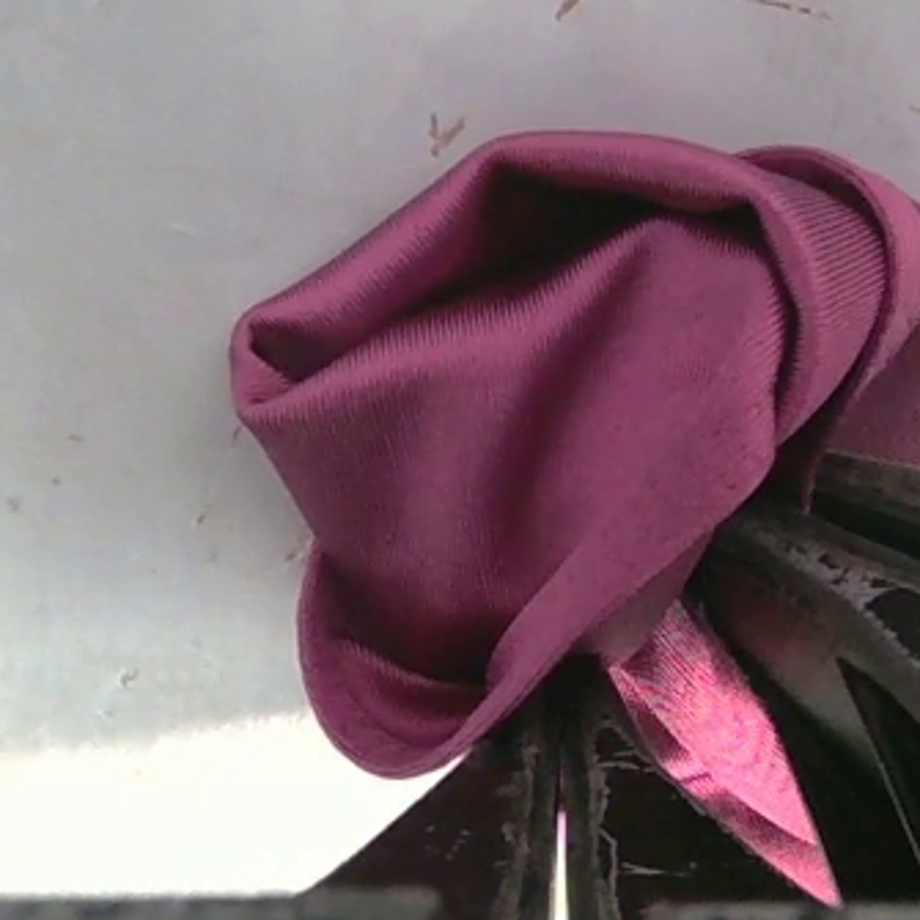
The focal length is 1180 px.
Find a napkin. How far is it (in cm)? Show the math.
Pixel: (564, 410)
Edges: (410, 775), (872, 174)
Span in pixels = √((872 - 410)² + (775 - 174)²) = 758 px
True span ≈ 7.8 cm
Distance = focal length · true span / span in pixels = 1180 · 7.8 / 758 = 12.1 cm
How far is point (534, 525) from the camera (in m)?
0.119
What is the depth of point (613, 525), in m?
0.110
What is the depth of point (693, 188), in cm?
10.7
